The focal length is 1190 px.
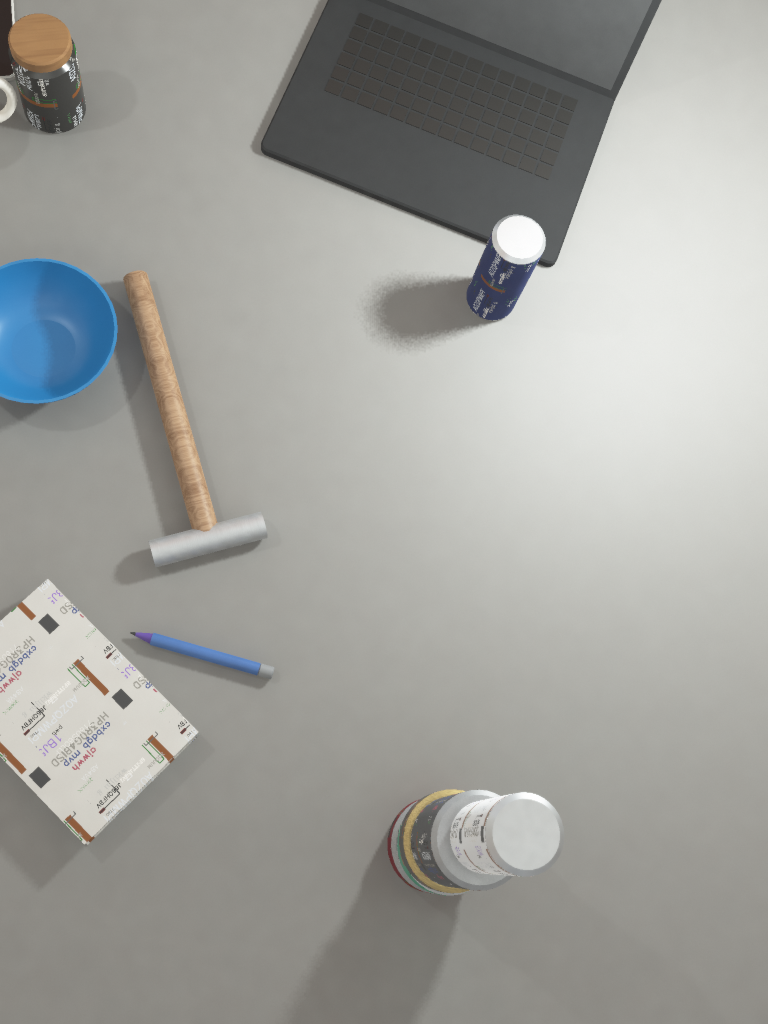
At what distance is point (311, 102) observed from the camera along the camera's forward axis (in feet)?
4.239

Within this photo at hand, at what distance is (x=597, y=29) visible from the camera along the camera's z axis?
1.289 meters

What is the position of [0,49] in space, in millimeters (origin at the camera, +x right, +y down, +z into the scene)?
(-408, -492, 1265)

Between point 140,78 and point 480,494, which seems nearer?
point 480,494

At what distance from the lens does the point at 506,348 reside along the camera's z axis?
1.254 metres

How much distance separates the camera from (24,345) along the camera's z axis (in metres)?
1.182

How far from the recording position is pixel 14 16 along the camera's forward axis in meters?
1.285

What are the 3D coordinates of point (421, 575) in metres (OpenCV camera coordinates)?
(0.037, 0.063, 1.174)

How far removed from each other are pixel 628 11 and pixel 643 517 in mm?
539

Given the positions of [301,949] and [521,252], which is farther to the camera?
[521,252]

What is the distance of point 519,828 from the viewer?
0.773 meters

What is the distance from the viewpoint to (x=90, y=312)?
118.5 centimetres

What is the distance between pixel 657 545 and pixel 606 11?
573mm

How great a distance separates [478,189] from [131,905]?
806 millimetres

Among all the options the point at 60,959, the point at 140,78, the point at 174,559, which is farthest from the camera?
the point at 140,78

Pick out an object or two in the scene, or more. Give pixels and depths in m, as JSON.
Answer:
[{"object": "can", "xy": [505, 266], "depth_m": 1.146}, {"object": "jar", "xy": [47, 73], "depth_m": 1.160}]

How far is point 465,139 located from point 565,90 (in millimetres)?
138

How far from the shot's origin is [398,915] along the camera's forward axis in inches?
42.63
